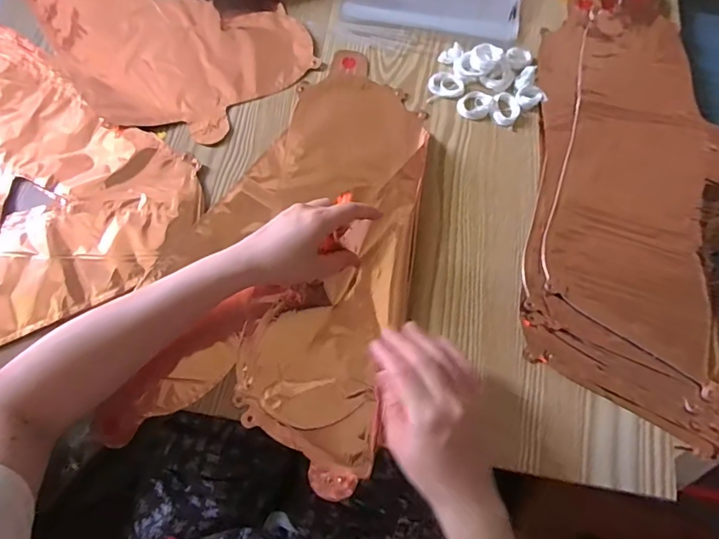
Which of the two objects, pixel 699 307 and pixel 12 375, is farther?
pixel 699 307

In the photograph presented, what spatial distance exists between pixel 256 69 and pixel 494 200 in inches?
11.85

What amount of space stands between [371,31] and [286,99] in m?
0.133

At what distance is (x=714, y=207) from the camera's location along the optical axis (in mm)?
525

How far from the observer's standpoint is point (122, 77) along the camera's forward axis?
525 mm

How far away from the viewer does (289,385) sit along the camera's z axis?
416 mm

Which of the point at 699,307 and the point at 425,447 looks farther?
the point at 699,307

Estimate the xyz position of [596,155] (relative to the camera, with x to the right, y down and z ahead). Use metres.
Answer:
(0.240, -0.117, 0.513)

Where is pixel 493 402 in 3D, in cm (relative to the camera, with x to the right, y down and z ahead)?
(11.5, 11.5, 42.6)

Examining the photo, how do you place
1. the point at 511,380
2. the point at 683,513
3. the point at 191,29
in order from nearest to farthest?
the point at 511,380 → the point at 191,29 → the point at 683,513

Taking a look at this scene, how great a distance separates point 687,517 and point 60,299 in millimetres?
837

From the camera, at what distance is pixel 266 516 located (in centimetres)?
53.3

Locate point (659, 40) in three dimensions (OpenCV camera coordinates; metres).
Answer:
(0.331, -0.254, 0.563)

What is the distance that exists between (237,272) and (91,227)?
18.5 centimetres

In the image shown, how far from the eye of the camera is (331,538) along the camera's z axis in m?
0.490

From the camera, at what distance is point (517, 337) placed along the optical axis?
0.448m

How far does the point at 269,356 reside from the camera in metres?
0.422

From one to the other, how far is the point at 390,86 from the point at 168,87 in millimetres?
250

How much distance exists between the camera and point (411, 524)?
0.499 m

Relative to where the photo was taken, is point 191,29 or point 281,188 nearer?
point 281,188

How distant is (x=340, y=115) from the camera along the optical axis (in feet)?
1.701

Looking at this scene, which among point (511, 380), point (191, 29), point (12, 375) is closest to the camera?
point (12, 375)

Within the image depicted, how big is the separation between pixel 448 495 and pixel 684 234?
1.128 feet
